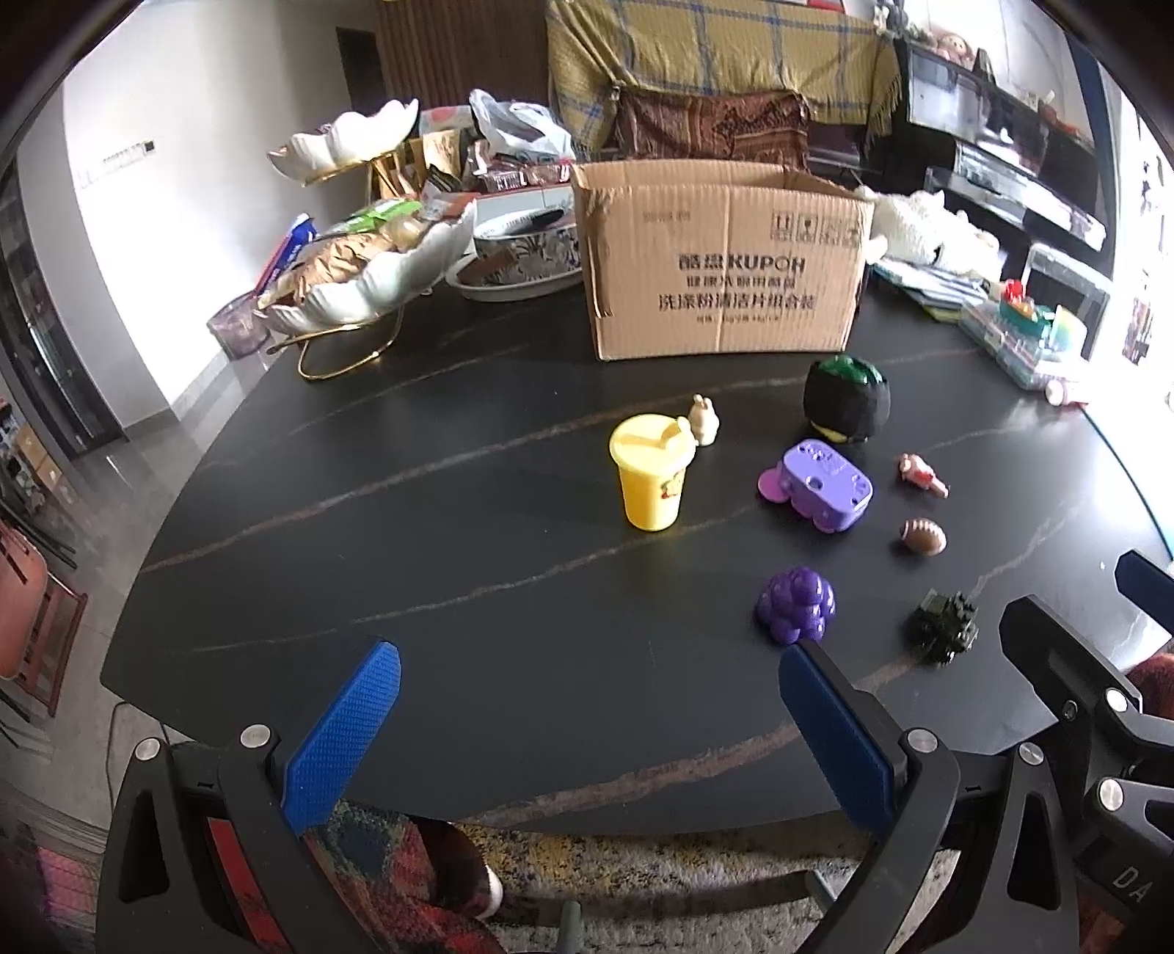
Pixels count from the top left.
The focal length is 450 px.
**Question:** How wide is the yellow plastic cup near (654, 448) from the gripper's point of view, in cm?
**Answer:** 3.6cm

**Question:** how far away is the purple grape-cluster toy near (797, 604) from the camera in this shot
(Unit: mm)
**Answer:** 191mm

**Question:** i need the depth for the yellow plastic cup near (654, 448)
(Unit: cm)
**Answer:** 21.9cm

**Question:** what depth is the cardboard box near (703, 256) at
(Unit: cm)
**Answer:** 29.0cm

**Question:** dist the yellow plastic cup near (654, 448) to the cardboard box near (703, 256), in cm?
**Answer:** 18.1cm

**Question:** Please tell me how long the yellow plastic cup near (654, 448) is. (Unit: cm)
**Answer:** 6.2cm

